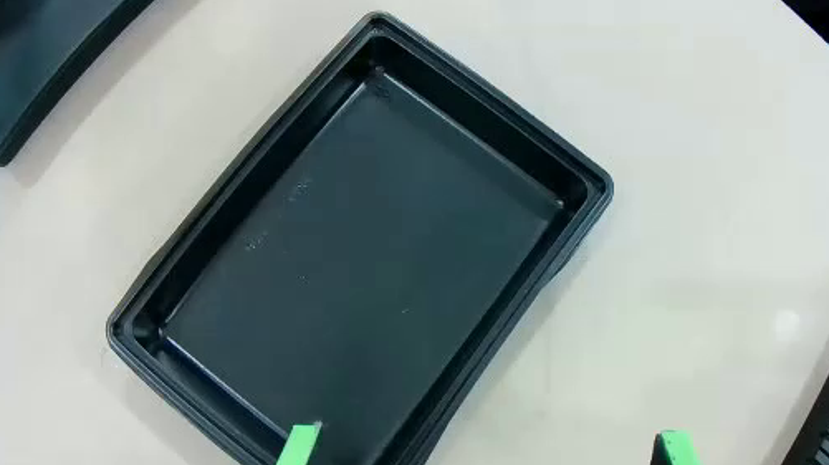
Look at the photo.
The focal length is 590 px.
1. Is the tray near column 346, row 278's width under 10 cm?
Nope.
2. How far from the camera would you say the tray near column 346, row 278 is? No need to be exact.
26 cm.
